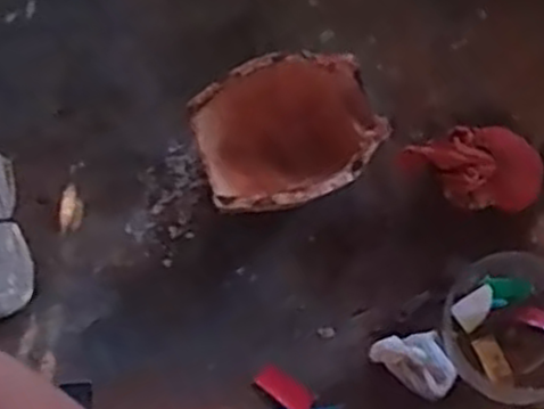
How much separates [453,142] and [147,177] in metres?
0.566

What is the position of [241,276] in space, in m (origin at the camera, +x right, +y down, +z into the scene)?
(-0.053, 0.127, 1.512)

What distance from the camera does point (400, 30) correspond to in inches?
65.70

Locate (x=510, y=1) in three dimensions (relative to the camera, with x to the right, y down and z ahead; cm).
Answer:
(45.2, -38.4, 160.3)

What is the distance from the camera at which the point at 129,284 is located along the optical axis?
5.034 ft

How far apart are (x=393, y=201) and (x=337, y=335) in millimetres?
257

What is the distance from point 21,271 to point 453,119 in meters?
0.840

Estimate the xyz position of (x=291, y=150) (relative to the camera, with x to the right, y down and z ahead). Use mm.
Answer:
(37, -98, 1561)

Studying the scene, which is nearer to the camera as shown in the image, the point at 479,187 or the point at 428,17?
the point at 479,187

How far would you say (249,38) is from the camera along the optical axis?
1.696 m

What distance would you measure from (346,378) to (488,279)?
29.3cm

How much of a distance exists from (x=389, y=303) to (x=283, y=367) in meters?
0.212

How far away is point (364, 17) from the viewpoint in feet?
5.504

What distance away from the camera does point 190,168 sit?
5.235 feet

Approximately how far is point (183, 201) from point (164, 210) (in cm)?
3.9

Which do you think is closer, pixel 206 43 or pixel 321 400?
pixel 321 400

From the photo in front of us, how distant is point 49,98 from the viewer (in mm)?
1667

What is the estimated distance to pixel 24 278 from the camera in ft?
5.015

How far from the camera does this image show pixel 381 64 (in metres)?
1.664

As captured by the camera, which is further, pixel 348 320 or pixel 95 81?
pixel 95 81

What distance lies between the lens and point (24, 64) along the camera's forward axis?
161.1 cm
